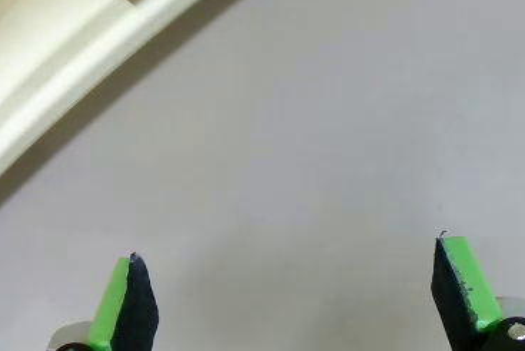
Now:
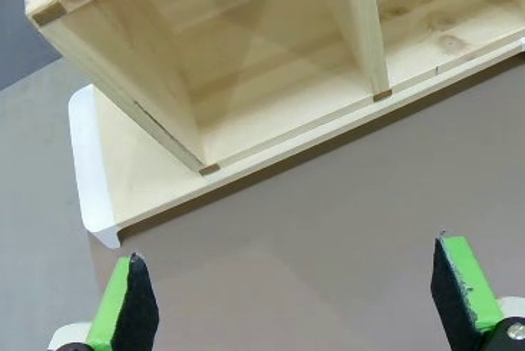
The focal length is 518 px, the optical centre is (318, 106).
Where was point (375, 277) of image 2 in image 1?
[237, 338]
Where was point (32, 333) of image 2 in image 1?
out of view
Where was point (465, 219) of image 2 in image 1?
[383, 195]
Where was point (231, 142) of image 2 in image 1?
out of view
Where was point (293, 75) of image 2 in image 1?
out of view
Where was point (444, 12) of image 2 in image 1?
out of view
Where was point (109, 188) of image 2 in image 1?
out of view
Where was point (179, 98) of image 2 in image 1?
out of view
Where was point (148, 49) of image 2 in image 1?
out of view
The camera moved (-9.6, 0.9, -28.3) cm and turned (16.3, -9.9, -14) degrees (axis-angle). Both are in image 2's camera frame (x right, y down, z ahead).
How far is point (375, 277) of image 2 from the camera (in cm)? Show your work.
Same point in image 1: (237, 338)
Lens distortion: too large to triangulate
Depth by eye ≈ 50.0 cm
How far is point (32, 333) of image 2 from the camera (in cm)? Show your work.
Same point in image 1: out of view, so can't triangulate
Depth by eye ≈ 101.4 cm
